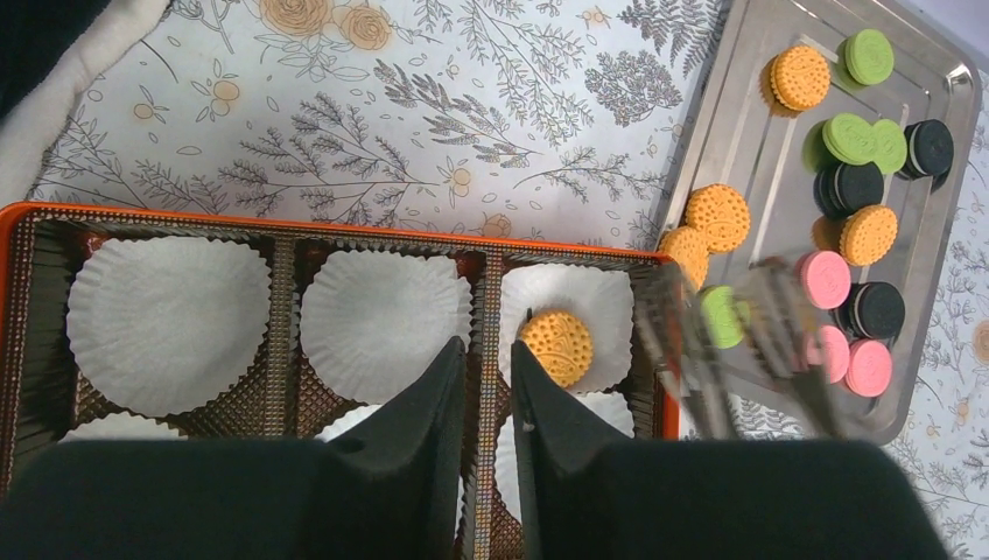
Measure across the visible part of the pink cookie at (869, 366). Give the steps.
True size ~ 4.4 cm
Endpoints: (864, 396), (874, 341)
Apparent size = sqrt((874 - 864)**2 + (396 - 341)**2) = 56 px
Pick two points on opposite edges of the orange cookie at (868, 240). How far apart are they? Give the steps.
True size ~ 4.6 cm
Endpoints: (868, 207), (868, 264)
Apparent size = 264 - 207 = 57 px
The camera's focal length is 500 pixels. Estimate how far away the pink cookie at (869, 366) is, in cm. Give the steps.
Distance from the camera = focal length * true size / apparent size = 500 * 4.4 / 56 = 39.3 cm
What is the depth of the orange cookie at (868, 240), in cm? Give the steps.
Distance from the camera = focal length * true size / apparent size = 500 * 4.6 / 57 = 40.4 cm
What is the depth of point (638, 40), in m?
0.351
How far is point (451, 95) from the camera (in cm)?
31.2
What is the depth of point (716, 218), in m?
0.351
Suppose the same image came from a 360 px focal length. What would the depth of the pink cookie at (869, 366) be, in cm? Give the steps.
Distance from the camera = focal length * true size / apparent size = 360 * 4.4 / 56 = 28.3 cm
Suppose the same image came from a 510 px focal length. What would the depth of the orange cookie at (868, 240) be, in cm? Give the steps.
Distance from the camera = focal length * true size / apparent size = 510 * 4.6 / 57 = 41.2 cm
